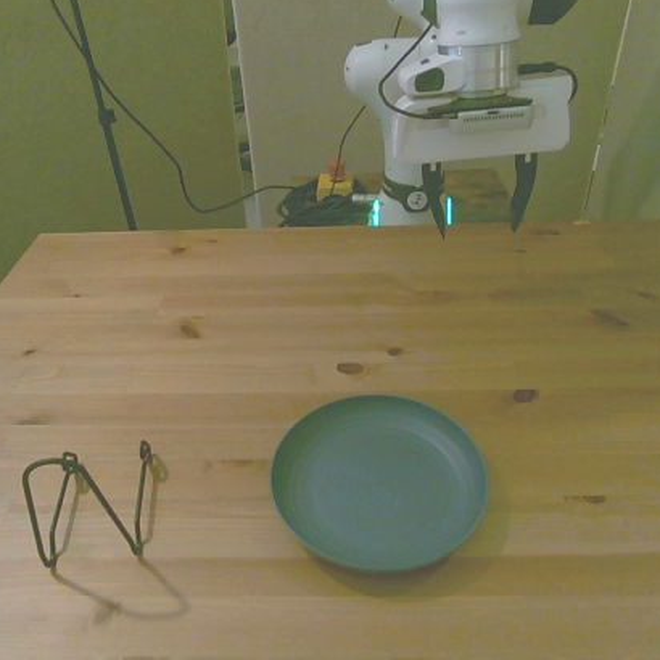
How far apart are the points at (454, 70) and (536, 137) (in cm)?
12.8
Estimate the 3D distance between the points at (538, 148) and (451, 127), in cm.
10.3
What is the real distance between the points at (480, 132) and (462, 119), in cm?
2.5
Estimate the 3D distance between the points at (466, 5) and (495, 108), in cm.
11.8
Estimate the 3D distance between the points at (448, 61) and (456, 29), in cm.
3.2
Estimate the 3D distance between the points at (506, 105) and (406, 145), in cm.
11.5
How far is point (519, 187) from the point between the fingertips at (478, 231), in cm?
7.2
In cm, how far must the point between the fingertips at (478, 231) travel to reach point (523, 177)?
8.4
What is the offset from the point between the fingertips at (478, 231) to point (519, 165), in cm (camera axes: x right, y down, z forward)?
3.4, -7.3, -4.9
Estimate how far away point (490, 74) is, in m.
0.643
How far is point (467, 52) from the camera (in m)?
0.638
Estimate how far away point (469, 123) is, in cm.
69.4
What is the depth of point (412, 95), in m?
0.665
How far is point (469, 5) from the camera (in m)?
0.618
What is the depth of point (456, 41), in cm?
64.2
